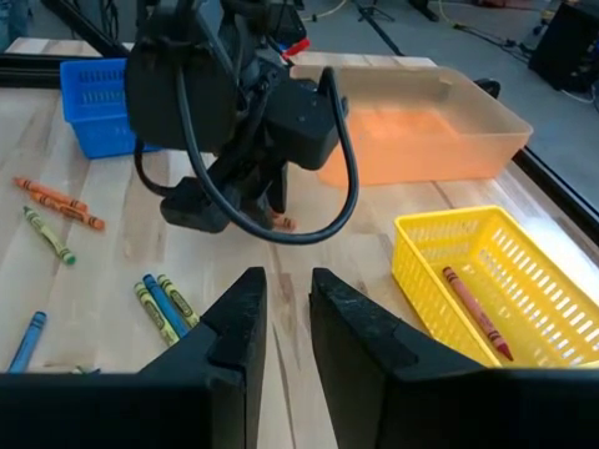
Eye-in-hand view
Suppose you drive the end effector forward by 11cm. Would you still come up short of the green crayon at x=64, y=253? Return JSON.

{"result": true}

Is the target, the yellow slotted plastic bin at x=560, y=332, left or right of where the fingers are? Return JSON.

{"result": "right"}

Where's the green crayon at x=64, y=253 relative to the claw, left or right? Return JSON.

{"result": "left"}

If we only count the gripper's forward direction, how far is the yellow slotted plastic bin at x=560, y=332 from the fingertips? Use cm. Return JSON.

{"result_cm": 16.6}

